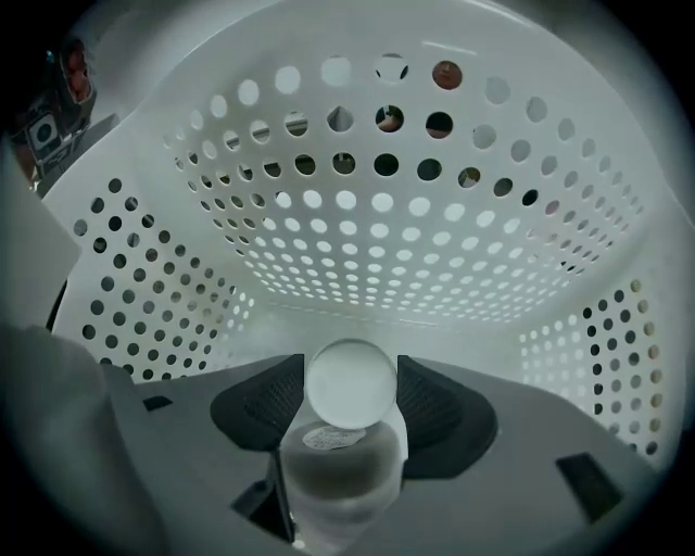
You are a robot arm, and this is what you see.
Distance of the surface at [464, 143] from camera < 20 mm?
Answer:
no
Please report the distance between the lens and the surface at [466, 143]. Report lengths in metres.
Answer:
around 0.051 m
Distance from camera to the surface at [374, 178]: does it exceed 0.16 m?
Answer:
no
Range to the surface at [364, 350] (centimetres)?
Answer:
around 7.3 cm
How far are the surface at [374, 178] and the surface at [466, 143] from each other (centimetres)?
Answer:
around 4.8 cm
